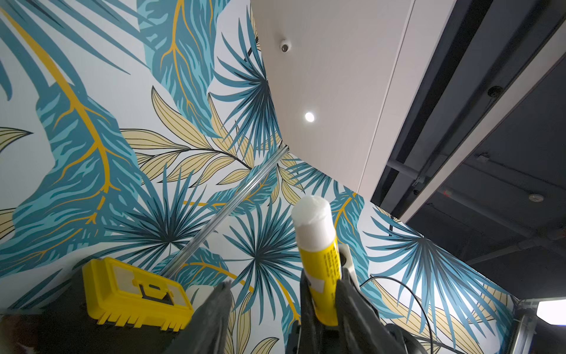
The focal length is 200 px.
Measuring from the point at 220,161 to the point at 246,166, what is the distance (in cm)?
16.4

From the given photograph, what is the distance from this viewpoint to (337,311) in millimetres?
93

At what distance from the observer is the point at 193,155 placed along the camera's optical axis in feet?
2.278

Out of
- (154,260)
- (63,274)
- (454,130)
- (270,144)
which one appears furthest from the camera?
(454,130)

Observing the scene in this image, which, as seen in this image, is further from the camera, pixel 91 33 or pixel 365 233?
pixel 365 233

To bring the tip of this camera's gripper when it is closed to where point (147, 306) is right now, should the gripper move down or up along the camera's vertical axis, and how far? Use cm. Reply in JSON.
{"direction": "down", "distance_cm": 29.6}

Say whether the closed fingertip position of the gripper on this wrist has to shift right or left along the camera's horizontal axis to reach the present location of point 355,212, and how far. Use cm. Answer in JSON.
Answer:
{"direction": "right", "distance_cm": 31.3}

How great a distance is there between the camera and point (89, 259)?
586mm

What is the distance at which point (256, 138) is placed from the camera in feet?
2.949

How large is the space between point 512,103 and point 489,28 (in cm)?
62.2

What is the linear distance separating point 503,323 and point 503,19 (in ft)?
5.976

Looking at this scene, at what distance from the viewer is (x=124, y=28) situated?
41.4cm

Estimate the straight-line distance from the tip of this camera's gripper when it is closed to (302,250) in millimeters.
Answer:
25

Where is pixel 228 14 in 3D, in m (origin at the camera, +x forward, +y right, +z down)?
(0.563, -0.152, -0.430)

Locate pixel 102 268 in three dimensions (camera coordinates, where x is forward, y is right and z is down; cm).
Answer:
(53.3, -48.4, 23.1)

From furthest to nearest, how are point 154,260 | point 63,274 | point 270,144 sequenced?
point 270,144 > point 154,260 > point 63,274

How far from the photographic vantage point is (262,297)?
29.43 inches

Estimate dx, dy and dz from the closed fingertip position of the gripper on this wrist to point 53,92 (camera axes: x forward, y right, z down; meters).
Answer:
(0.284, -0.440, -0.202)

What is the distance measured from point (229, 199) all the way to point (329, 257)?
887mm

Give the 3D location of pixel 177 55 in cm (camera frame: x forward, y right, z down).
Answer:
(51.4, -27.3, -29.3)

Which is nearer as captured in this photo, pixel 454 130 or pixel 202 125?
pixel 202 125

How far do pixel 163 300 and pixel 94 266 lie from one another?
0.218m

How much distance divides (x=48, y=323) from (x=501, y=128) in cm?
347.2

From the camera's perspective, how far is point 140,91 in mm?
489

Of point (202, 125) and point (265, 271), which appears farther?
point (265, 271)

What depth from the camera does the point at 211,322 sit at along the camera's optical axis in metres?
0.071

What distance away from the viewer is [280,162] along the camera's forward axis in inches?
41.68
